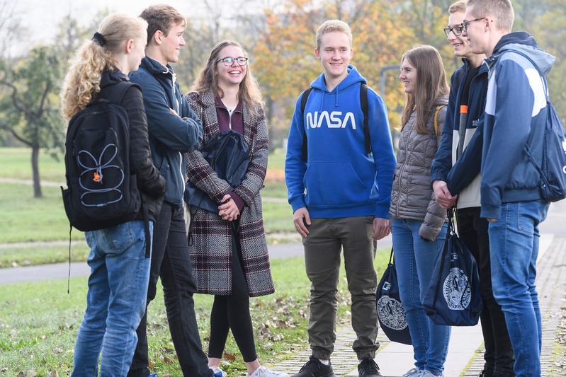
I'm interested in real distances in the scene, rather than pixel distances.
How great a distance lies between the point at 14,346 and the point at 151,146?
15.4 feet

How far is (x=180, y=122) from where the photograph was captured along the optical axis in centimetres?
872

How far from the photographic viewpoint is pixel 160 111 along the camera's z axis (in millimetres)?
8710

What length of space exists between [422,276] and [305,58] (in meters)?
51.3

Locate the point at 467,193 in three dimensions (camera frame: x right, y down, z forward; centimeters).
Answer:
(110, 3, 921)

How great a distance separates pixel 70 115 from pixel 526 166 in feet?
8.03

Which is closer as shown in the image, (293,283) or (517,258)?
(517,258)

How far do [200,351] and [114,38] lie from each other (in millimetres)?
2225

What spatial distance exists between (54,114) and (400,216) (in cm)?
6157

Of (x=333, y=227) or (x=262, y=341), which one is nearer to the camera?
(x=333, y=227)

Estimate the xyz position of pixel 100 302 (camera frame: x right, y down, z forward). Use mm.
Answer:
(-969, 605, 8216)

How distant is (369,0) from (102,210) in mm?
56398

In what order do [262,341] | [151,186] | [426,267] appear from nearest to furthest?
1. [151,186]
2. [426,267]
3. [262,341]

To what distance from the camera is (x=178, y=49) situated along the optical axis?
9.41 m

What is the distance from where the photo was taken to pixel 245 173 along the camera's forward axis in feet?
34.3

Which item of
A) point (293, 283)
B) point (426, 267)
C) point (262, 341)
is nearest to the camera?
point (426, 267)

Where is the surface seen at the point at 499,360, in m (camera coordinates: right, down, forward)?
(1.30, 1.04, 9.32)

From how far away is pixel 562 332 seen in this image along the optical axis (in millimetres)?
13566

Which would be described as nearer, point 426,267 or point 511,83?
point 511,83

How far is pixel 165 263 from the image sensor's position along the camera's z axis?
362 inches

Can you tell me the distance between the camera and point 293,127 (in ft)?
36.2

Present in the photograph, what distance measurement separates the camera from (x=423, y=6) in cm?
7064

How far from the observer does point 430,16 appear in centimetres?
6998
